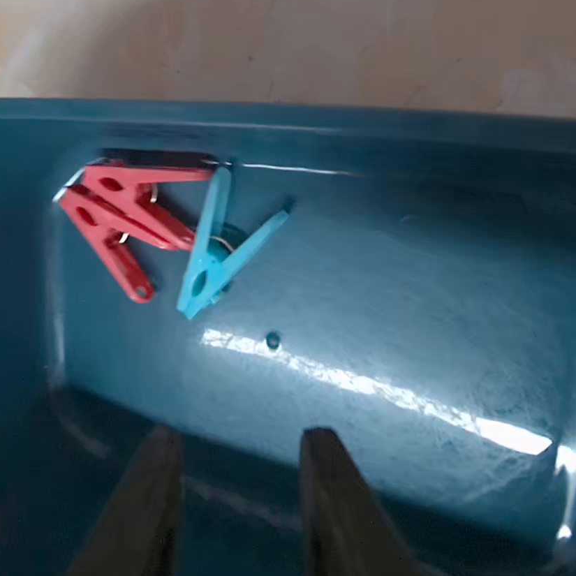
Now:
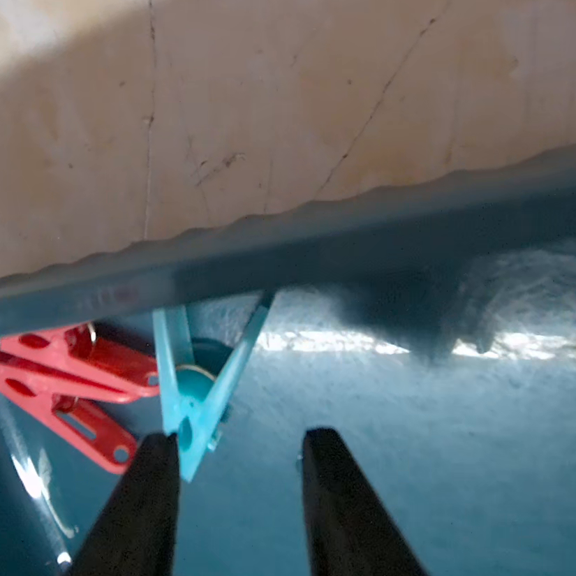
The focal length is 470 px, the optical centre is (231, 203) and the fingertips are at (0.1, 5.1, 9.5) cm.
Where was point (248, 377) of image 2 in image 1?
[257, 261]
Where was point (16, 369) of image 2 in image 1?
[88, 201]
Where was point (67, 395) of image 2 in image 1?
[120, 232]
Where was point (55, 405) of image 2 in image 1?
[108, 238]
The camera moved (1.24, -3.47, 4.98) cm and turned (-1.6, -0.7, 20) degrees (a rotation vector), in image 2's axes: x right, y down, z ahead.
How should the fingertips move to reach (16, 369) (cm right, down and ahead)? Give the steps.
Match in image 1: (88, 201)
Lens distortion: small, but non-square pixels can throw off triangulation
Depth by eye ≈ 14.7 cm
Right of the camera ≈ -6.8 cm
Down from the camera ≈ 4.9 cm
Offset = (right, down, depth) − fingertips = (-6.8, 4.9, 14.7) − (0.1, 5.1, 9.5) = (-6.9, -0.2, 5.2) cm
Between the fingers? no
